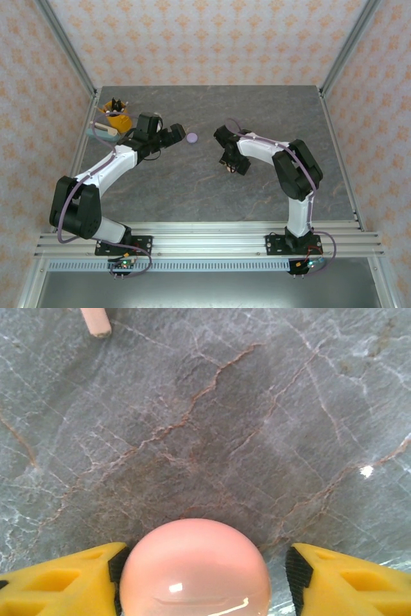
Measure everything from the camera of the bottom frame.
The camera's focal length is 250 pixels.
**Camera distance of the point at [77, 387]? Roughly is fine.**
0.08 m

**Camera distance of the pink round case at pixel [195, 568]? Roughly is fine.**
0.08 m

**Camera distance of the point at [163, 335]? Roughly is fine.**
0.07 m

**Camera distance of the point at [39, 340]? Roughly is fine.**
0.07 m

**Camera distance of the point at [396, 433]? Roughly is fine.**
0.08 m

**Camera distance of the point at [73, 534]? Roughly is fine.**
0.09 m

